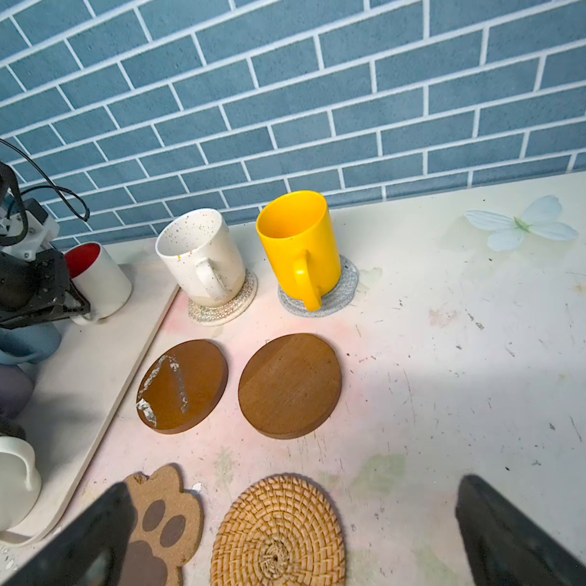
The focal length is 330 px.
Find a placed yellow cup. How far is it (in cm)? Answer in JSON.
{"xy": [294, 220], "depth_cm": 40.0}
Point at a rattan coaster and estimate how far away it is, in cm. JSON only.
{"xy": [278, 540], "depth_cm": 26.0}
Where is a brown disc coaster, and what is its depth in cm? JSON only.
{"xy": [291, 377], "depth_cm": 34.2}
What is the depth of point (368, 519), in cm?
25.5
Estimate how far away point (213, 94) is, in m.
0.475
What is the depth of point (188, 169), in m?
0.570
